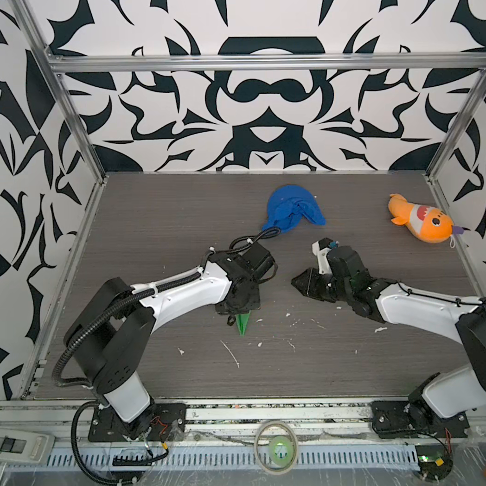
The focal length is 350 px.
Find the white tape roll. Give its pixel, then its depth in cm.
(256, 454), 70.3 cm
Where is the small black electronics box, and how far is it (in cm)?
(435, 462), 71.6 cm
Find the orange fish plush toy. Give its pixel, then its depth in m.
(430, 224), 0.998 m
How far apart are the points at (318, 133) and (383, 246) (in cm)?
41.9
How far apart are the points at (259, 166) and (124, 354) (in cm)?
89.2
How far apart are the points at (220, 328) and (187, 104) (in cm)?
66.6
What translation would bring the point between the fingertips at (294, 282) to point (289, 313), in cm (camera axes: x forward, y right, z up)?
0.8, -1.2, -8.4
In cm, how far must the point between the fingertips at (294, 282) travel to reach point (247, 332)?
17.2
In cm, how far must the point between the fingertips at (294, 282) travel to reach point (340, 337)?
17.5
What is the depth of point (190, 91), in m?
1.042
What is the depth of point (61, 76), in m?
0.990
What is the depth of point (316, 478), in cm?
69.2
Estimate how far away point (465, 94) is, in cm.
105.9
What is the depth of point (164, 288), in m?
0.523
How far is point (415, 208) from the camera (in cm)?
104.7
